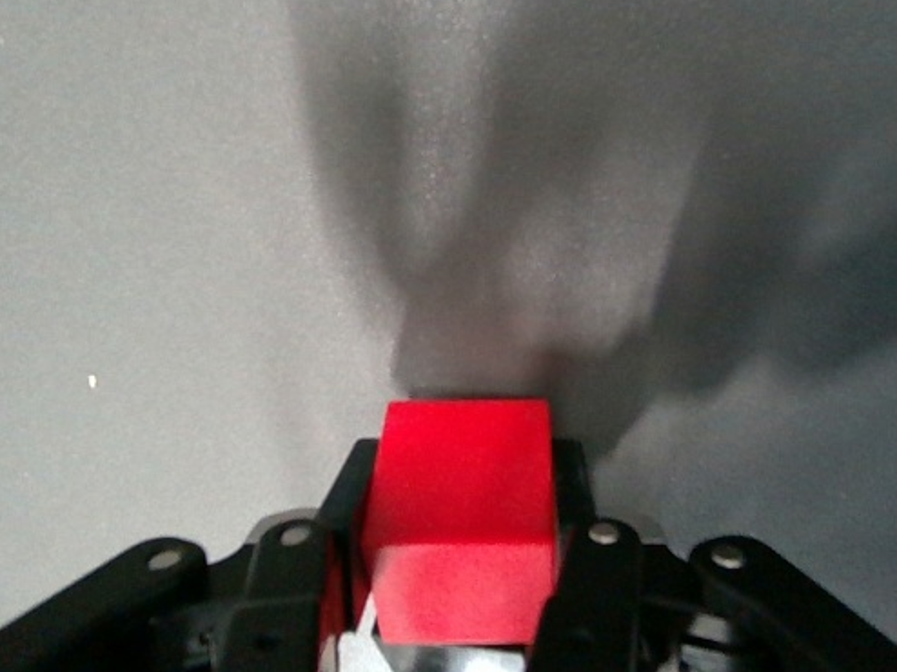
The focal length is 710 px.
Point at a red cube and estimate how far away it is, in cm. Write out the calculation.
Position in the image: (463, 494)
Opposite edges: (364, 523), (558, 523)
Span in the image = 558 − 364 = 194 px
Physical span ≈ 3.5 cm
Depth = focal length × physical span / span in the image = 710 × 3.5 / 194 = 12.8 cm
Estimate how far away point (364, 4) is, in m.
0.109
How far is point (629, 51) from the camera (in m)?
0.107
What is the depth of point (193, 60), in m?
0.119
